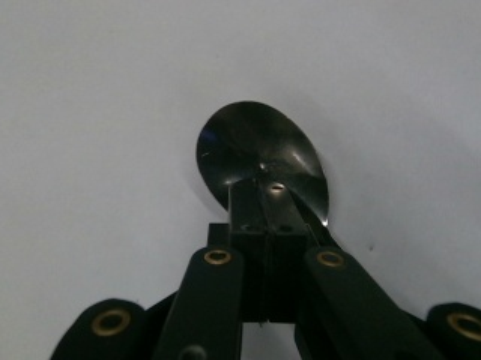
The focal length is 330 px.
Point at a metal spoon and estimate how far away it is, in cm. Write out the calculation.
Position in the image: (262, 158)
Edges: (197, 147), (320, 168)
Span in pixels = sqrt((320 - 197)**2 + (168 - 147)**2) = 125 px
Physical span ~ 3.8 cm
Distance from the camera = focal length * physical span / span in pixels = 330 * 3.8 / 125 = 10.0 cm
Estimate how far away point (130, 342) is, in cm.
5.1
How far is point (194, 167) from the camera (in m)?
0.110
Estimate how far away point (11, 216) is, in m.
0.121
